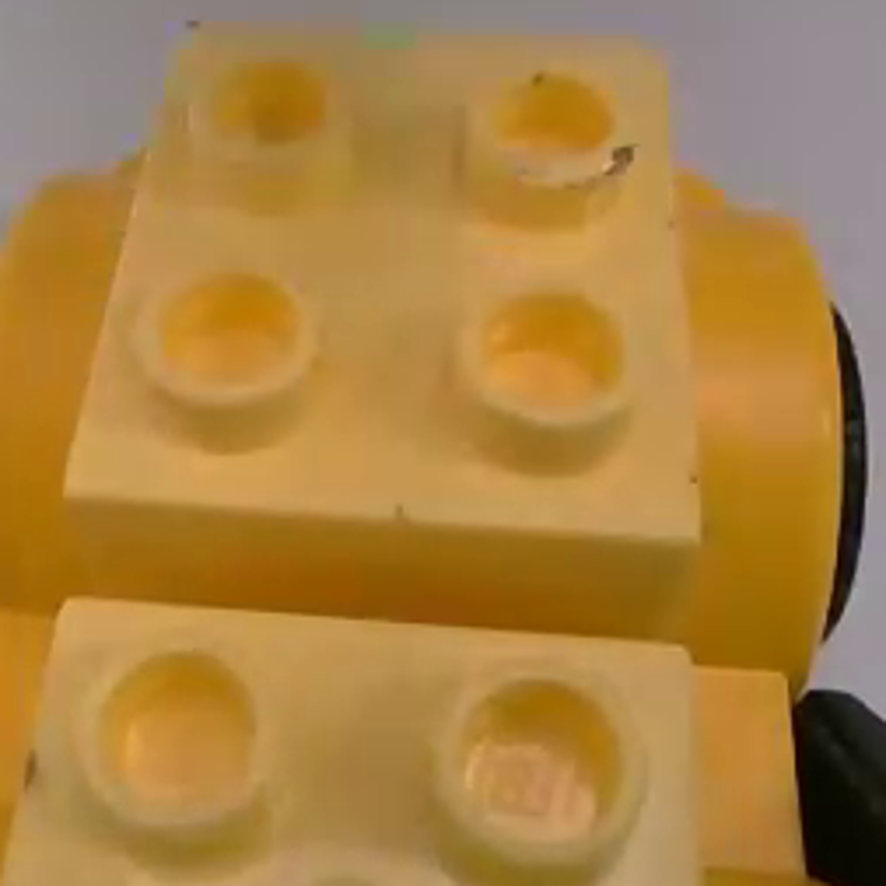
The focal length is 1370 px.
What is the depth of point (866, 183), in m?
0.13
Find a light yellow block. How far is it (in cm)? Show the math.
Location: (341, 866)
Opposite edges: (8, 856), (695, 856)
Size in the image = 695 − 8 = 687 px
True size ≈ 3.2 cm
Distance from the camera = focal length × true size ÷ size in the image = 1370 × 3.2 ÷ 687 = 6.4 cm
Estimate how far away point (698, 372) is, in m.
0.08
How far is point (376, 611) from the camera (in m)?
0.07
